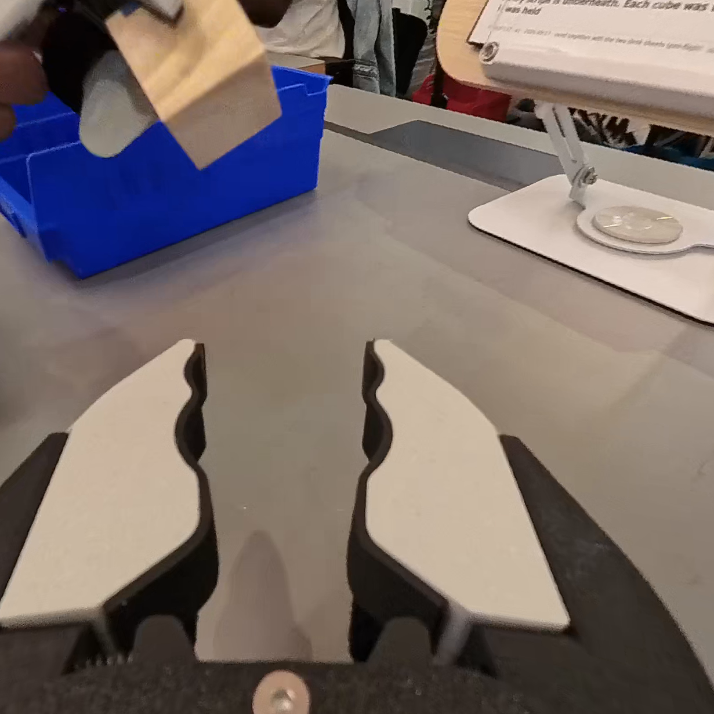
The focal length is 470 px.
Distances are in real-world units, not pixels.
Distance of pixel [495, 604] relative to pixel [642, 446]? approximately 23.1cm
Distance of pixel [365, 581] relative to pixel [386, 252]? approximately 35.6cm
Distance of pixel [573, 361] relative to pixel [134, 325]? approximately 29.1cm
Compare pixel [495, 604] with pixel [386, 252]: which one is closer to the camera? pixel [495, 604]
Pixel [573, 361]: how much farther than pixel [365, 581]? approximately 23.5cm
